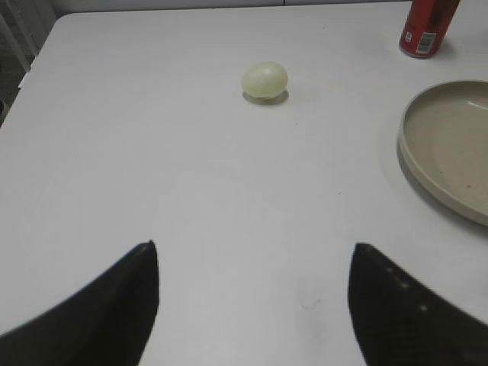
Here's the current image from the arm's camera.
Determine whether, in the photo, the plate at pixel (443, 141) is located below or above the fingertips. Above.
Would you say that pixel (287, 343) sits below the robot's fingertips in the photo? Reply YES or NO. YES.
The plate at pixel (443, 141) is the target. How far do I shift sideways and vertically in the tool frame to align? Right: 8.6 inches; down: 1.8 inches.
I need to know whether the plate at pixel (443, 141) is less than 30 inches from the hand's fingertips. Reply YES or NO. YES.
